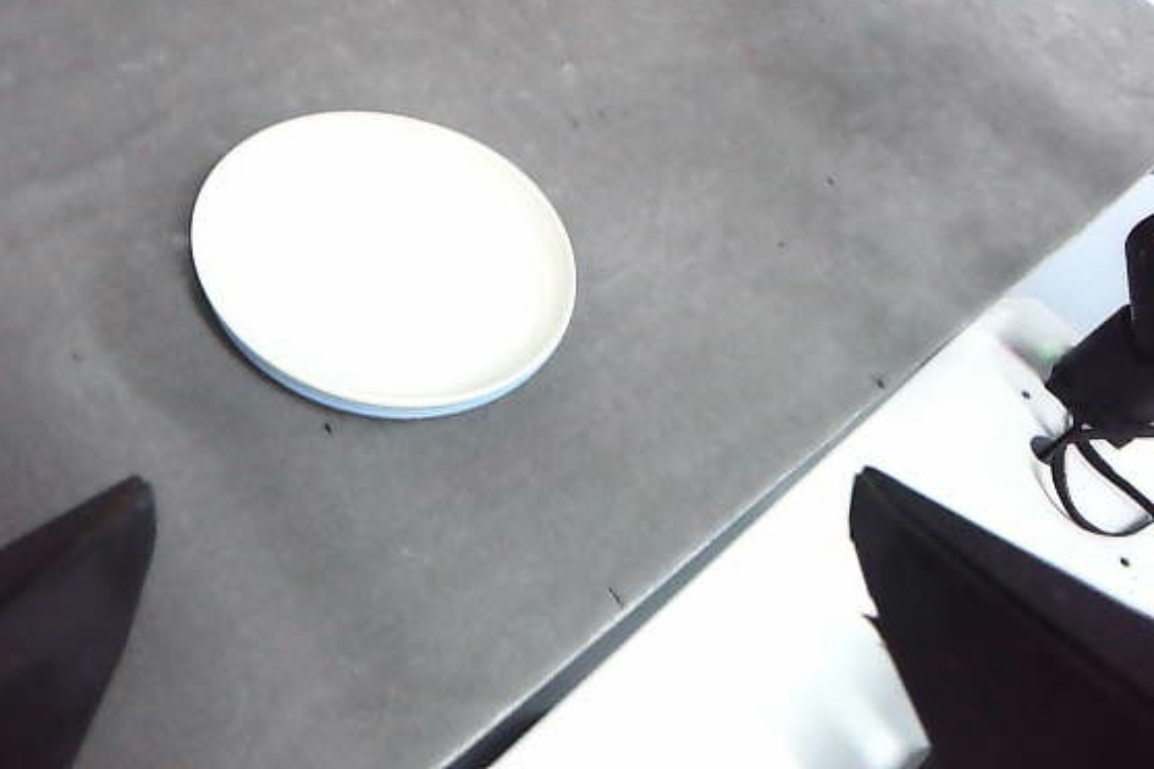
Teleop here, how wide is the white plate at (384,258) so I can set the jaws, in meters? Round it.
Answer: Around 0.21 m across.
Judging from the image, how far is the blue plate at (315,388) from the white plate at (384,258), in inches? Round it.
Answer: Approximately 4 in.
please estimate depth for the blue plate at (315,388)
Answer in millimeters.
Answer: 459 mm from the camera.
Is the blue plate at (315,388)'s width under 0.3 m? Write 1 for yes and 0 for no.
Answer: 1
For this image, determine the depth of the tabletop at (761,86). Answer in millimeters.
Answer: Looks like 701 mm.
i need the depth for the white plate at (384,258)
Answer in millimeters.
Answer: Close to 520 mm.
